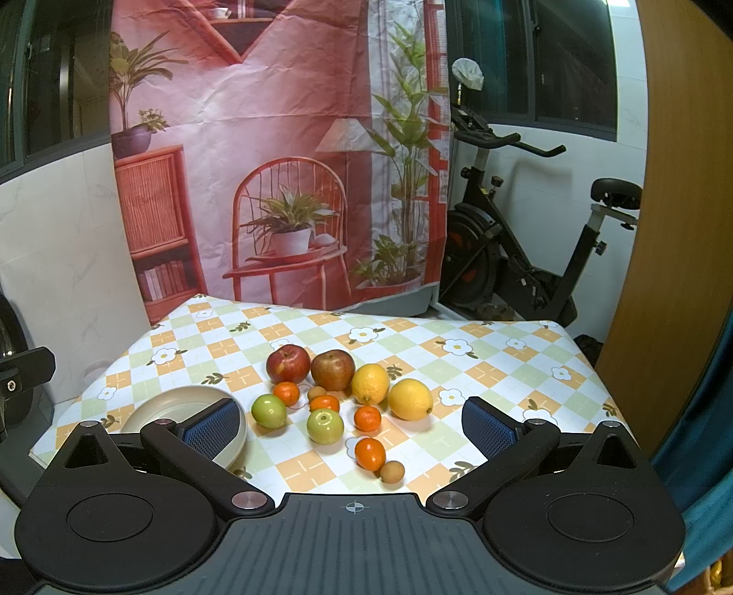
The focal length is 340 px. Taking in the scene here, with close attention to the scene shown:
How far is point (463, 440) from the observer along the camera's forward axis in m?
0.415

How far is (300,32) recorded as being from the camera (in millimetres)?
793

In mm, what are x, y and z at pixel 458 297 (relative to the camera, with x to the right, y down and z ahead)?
(523, -109, 1620)

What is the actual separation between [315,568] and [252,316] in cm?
72.4

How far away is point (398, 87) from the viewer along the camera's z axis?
1051 mm

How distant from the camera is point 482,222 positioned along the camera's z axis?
1.359 m

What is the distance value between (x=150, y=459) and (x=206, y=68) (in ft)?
3.485

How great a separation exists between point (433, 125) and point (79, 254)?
4.823 ft

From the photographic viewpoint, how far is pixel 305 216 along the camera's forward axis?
1111mm

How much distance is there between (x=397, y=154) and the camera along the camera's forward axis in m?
1.183

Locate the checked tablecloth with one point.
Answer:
[480,366]

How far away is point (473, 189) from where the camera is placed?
1.361m

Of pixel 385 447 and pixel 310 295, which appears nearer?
pixel 385 447

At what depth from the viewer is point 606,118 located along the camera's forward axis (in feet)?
3.133

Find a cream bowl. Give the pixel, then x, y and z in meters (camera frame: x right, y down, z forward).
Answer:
(150,410), at (-0.303, 0.137, 0.442)

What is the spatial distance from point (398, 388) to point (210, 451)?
36.2 centimetres

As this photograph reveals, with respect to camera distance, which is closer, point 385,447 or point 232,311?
point 385,447

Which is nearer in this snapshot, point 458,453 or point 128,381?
point 458,453

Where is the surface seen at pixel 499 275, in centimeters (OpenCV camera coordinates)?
(65.4, -19.6, 140.7)
